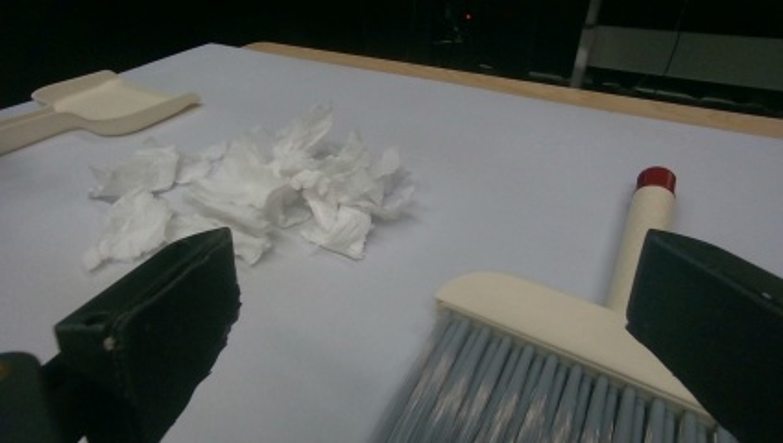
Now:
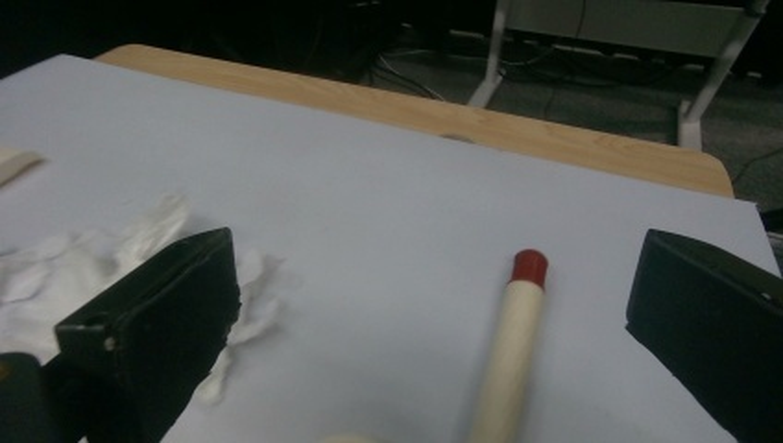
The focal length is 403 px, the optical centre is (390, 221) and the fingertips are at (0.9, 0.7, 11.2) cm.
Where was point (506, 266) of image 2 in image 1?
[628, 188]
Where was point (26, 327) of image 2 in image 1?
[202, 191]
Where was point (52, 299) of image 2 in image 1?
[218, 180]
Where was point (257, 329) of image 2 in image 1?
[395, 210]
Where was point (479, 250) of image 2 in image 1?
[597, 175]
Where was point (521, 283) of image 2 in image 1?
[652, 188]
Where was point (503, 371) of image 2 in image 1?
[637, 248]
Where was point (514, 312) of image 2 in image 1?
[646, 209]
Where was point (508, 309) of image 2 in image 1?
[639, 207]
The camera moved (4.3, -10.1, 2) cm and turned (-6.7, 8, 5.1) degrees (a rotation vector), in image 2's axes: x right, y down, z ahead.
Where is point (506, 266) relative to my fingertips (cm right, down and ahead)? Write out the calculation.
In image 1: (628, 188)
Lens distortion: small
With the camera's turn undone = (628, 188) rotated by (6.7, -8, -5.1) degrees = (555, 126)
Shift in y = 126 - 266 = -140 px
Pixels from centre = 126 - 221 = -95 px
Depth = (focal length · move down - pixels from centre · move ahead) / shift = (403 · (-10.1) - (-95) · 2) / (-140) = (-4070.3 - (-190)) / (-140) = -3880.3 / (-140) = 27.7 cm
Right of the camera = (x - centre x) · depth / focal length = (506 - 390) · 27.7 / 403 = 8.0 cm
Down from the camera = (y - centre y) · depth / focal length = (266 - 221) · 27.7 / 403 = 3.1 cm
Offset = (right, down, depth) - fingertips = (8.0, 3.1, 27.7) - (0.9, 0.7, 11.2) = (7.1, 2.4, 16.5) cm
Is that point where the fingertips would close? no
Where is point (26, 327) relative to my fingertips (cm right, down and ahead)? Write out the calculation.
In image 1: (202, 191)
Lens distortion: small
With the camera's turn undone = (202, 191) rotated by (6.7, -8, -5.1) degrees = (120, 160)
Shift in y = 160 - 327 = -167 px
Pixels from centre = 160 - 221 = -61 px
Depth = (focal length · move down - pixels from centre · move ahead) / shift = (403 · (-10.1) - (-61) · 2) / (-167) = (-4070.3 - (-122)) / (-167) = -3948.3 / (-167) = 23.6 cm
Right of the camera ≈ -21.5 cm
Down from the camera ≈ 6.3 cm
Offset = (right, down, depth) - fingertips = (-21.5, 6.3, 23.6) - (0.9, 0.7, 11.2) = (-22.4, 5.6, 12.4) cm
Is that point where the fingertips would close? no
